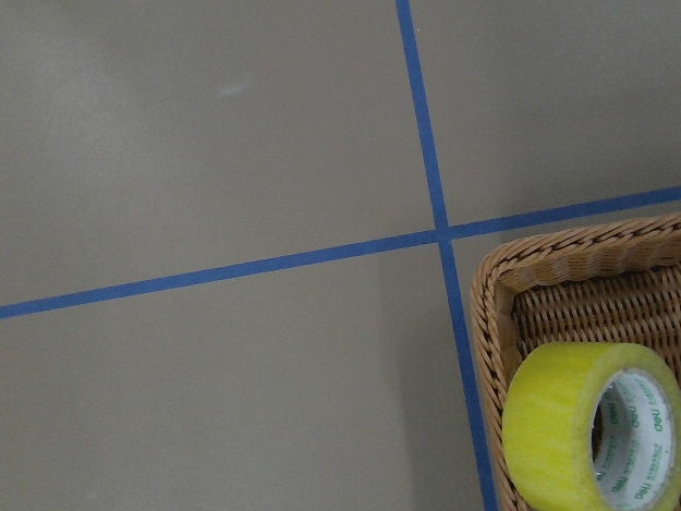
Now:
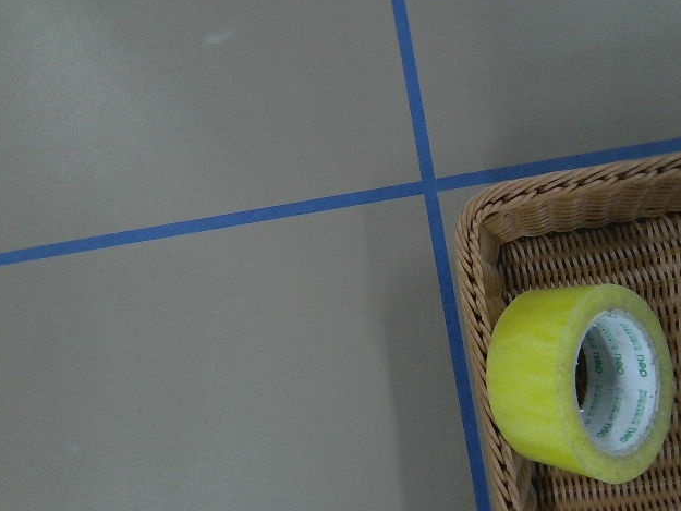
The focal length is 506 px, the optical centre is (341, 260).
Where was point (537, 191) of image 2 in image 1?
[553, 248]
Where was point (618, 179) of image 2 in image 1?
[633, 235]
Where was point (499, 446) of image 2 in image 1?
[515, 501]
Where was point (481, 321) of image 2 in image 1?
[496, 378]
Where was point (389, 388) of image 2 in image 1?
[405, 435]
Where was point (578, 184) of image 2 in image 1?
[593, 241]
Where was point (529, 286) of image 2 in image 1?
[543, 335]
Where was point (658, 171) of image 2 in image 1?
[674, 228]
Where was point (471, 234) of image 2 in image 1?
[486, 291]
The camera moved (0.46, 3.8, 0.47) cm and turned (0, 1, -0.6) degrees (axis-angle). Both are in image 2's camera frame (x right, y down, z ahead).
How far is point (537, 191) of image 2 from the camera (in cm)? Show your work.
Match in image 1: (553, 248)
Lens distortion: small
With the camera's turn undone = (553, 248) rotated by (0, -1, 0.6) degrees = (543, 250)
Shift in y = 250 − 191 = 59 px
Pixels from centre = 250 − 260 = -10 px
Depth = (focal length × move down − pixels from centre × move ahead) ÷ shift = (506 × 3.8 − (-10) × 0.47) ÷ 59 = (1922.8 − (-4.7)) ÷ 59 = 1927.5 ÷ 59 = 32.7 cm
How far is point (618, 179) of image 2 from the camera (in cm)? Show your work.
Match in image 1: (633, 235)
Lens distortion: small
With the camera's turn undone = (633, 235) rotated by (0, -1, 0.6) degrees = (622, 238)
Shift in y = 238 − 179 = 59 px
Pixels from centre = 238 − 260 = -22 px
Depth = (focal length × move down − pixels from centre × move ahead) ÷ shift = (506 × 3.8 − (-22) × 0.47) ÷ 59 = (1922.8 − (-10.34)) ÷ 59 = 1933.14 ÷ 59 = 32.8 cm
